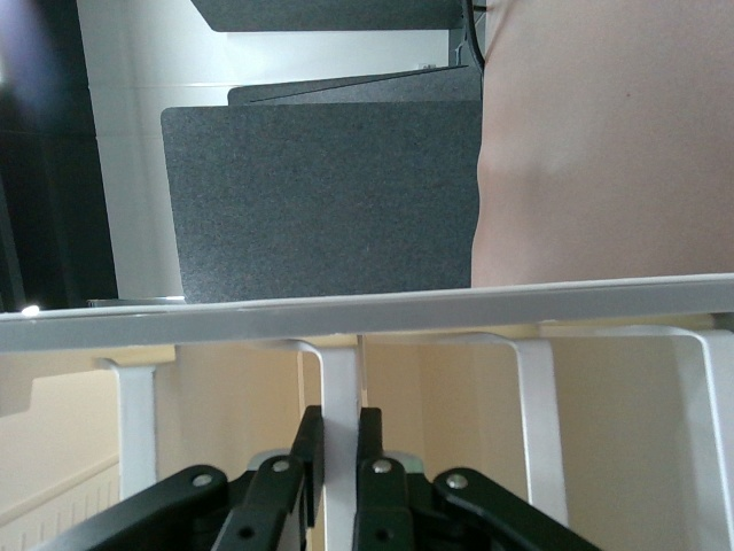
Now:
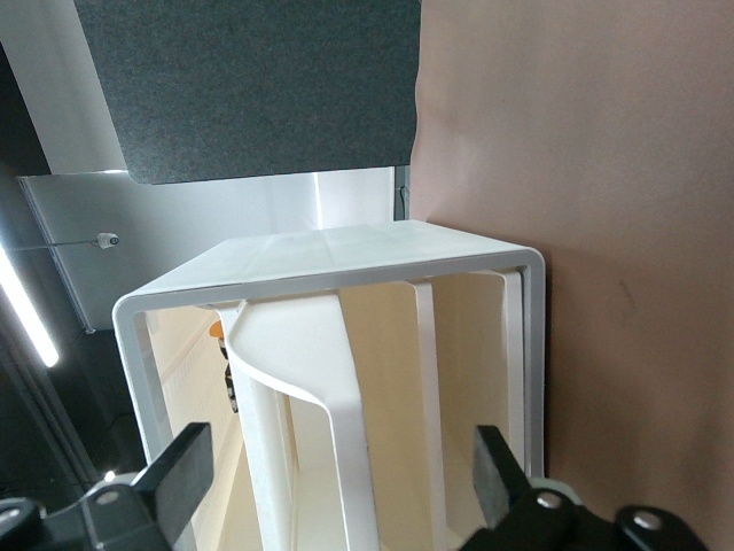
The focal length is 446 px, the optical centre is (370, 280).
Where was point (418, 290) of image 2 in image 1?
[521, 353]
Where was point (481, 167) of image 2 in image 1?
[589, 208]
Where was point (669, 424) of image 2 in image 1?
out of view
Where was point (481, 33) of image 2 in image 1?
[578, 37]
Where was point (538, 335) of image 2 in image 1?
out of view
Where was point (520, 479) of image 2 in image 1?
on the gripper
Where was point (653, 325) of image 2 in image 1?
out of view
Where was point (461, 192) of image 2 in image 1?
[553, 258]
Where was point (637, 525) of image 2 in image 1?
on the gripper
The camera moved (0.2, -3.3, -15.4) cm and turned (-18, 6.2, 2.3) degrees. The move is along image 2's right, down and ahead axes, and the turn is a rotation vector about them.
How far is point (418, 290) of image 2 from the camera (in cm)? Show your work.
Same point in image 1: (521, 353)
Lens distortion: small
Corrected for the turn = (521, 353) rotated by (18, -6.2, -2.3) degrees = (469, 207)
Parallax in y = 207 - 290 = -83 px
Pixels from centre = 207 - 280 = -73 px
Depth = (focal length * move down - pixels from centre * move ahead) / parallax = (446 * (-3.3) - (-73) * (-15.4)) / (-83) = (-1471.8 - 1124.2) / (-83) = -2596 / (-83) = 31.3 cm
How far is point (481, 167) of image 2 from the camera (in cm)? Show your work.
Same point in image 1: (589, 208)
Lens distortion: small
Corrected for the turn = (589, 208) rotated by (18, -6.2, -2.3) degrees = (546, 50)
Parallax in y = 50 - 167 = -117 px
Pixels from centre = 50 - 280 = -230 px
Depth = (focal length * move down - pixels from centre * move ahead) / parallax = (446 * (-3.3) - (-230) * (-15.4)) / (-117) = (-1471.8 - 3542) / (-117) = -5013.8 / (-117) = 42.9 cm
